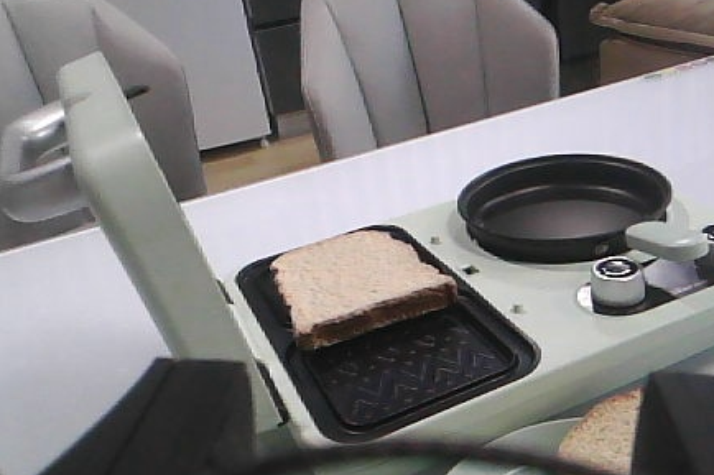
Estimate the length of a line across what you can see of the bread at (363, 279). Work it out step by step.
True span ≈ 9.5 cm
Edge pixels: (288, 305), (422, 260)
Apparent span = √((422 − 288)² + (305 − 260)²) = 141 px
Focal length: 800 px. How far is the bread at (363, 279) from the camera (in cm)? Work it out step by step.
Depth = focal length × true span / apparent span = 800 × 9.5 / 141 = 53.9 cm
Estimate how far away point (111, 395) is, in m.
0.595
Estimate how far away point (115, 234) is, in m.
0.329
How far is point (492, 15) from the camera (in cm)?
147.8
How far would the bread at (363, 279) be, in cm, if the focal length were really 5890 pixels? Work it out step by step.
Depth = focal length × true span / apparent span = 5890 × 9.5 / 141 = 396.8 cm
